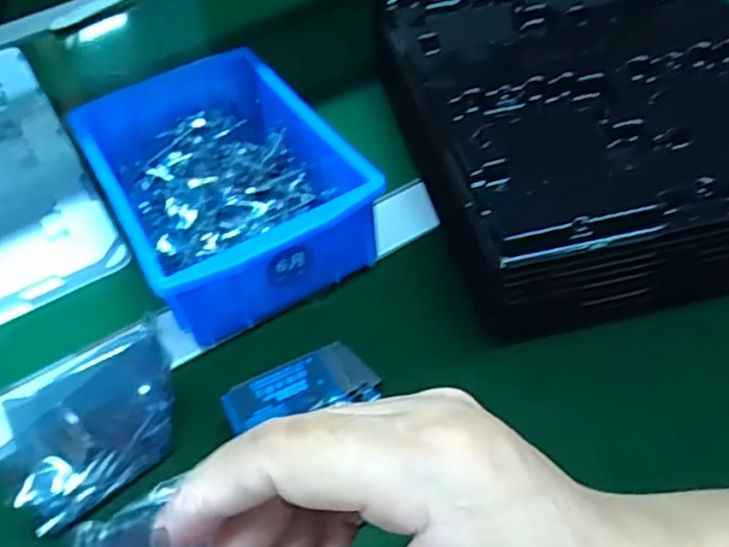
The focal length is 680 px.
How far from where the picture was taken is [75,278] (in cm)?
42.8

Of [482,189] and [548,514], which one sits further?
[482,189]

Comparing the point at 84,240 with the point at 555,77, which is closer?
the point at 555,77

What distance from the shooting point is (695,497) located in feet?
0.62

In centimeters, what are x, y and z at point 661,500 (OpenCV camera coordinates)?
(8.1, 6.2, 18.6)

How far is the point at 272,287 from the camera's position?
381 mm

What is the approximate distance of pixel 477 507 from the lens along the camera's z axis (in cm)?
14.3

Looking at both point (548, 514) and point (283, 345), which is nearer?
point (548, 514)

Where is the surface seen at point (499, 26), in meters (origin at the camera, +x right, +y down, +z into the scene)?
(0.094, -0.173, 0.477)

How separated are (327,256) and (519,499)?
0.25 metres

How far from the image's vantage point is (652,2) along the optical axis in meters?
0.46

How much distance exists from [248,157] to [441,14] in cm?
19.0

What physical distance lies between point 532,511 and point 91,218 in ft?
1.28

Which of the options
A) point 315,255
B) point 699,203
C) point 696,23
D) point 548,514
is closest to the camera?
point 548,514

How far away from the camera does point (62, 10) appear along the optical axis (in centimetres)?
67.8

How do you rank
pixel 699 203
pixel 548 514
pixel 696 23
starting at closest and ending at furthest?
pixel 548 514 → pixel 699 203 → pixel 696 23

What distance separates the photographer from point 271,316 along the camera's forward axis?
39.2 cm

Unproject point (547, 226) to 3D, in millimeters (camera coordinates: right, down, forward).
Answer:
(87, -23, 324)

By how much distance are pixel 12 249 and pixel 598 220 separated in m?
0.37

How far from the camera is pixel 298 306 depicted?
40.0cm

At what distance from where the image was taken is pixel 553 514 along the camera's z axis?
0.15 metres

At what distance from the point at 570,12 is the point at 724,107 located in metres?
0.13

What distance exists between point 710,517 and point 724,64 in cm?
32.9
